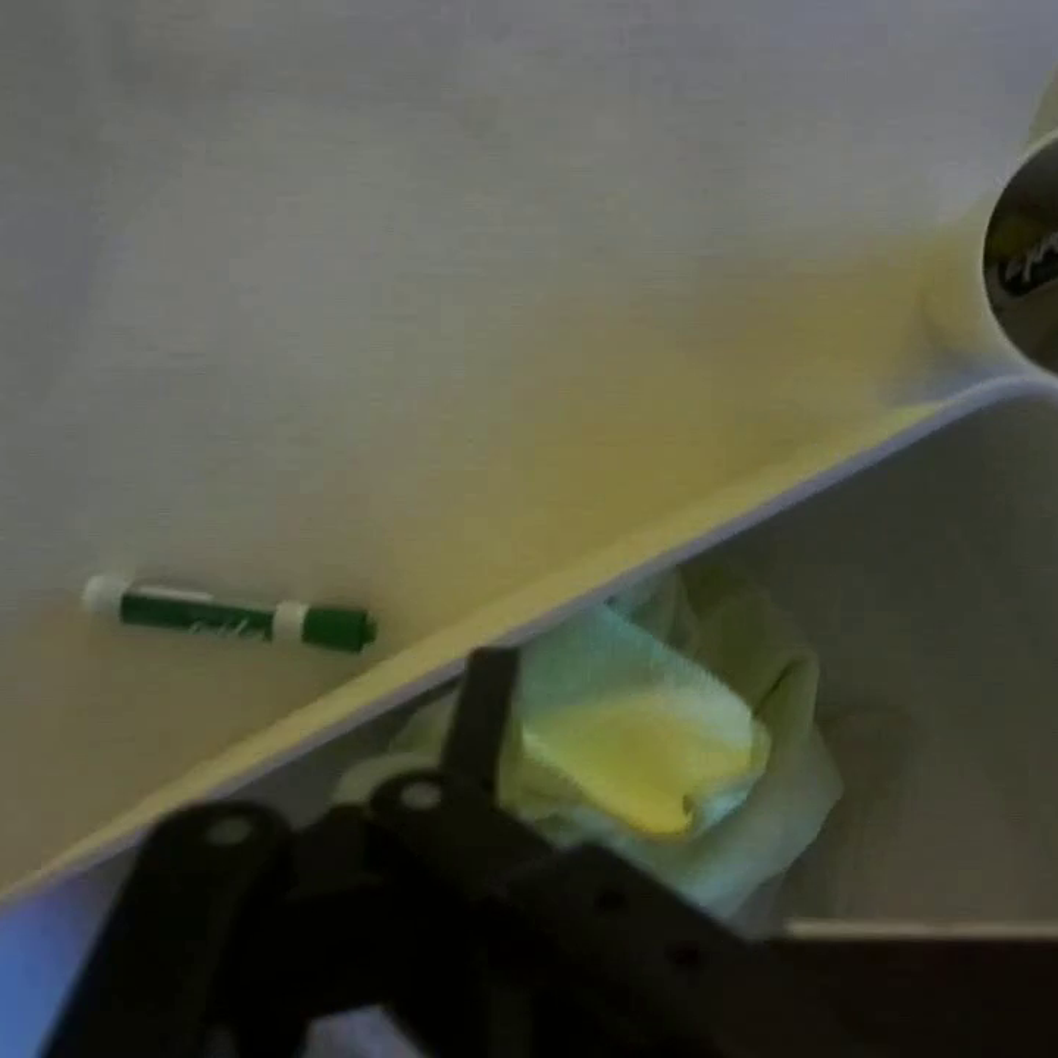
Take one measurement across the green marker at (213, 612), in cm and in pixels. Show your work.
True size ≈ 13.0 cm
Opposite edges: (80, 597), (375, 632)
Apparent size = sqrt((375 - 80)^2 + (632 - 597)^2) = 297 px
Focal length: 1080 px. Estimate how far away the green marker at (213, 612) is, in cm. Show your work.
Depth = focal length * true size / apparent size = 1080 * 13.0 / 297 = 47.3 cm
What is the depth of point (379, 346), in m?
0.448
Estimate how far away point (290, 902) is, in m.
0.107
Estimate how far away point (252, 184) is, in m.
0.441
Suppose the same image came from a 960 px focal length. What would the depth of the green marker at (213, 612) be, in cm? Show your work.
Depth = focal length * true size / apparent size = 960 * 13.0 / 297 = 42.0 cm
